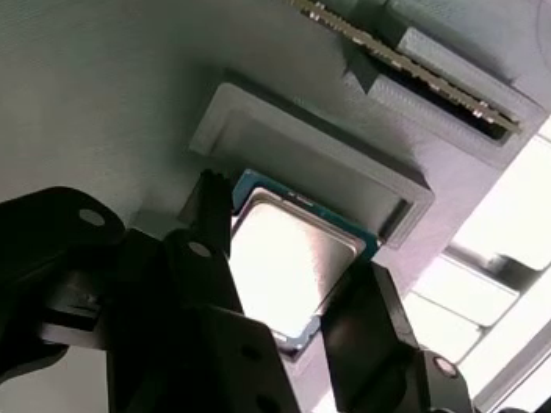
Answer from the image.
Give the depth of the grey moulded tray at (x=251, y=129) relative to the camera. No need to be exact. approximately 142 millimeters
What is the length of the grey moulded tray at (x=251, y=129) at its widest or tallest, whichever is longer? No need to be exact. approximately 57 millimeters
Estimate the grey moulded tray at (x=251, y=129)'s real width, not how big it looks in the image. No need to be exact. approximately 17 millimeters
